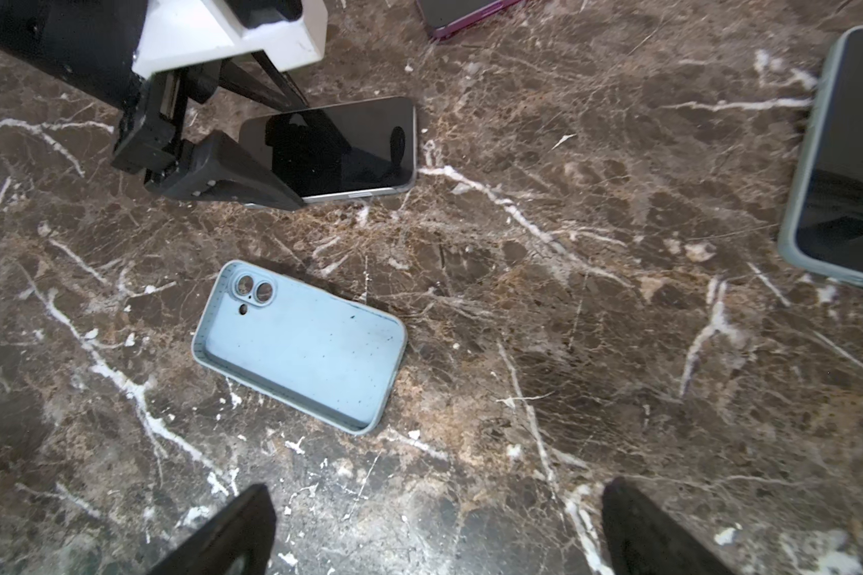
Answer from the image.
How much do I need to move up or down, in my own frame, to center the gripper on the grey phone case at pixel (793, 254)?
A. 2.4 cm up B. 2.4 cm down
Answer: A. 2.4 cm up
Is the grey phone case at pixel (793, 254) still farther away than 8.3 cm along the line the tool tip is pointing?
A. No B. Yes
Answer: B. Yes
How should I move, left or right, to get my gripper in line with the grey phone case at pixel (793, 254)?
A. right B. left
Answer: A. right
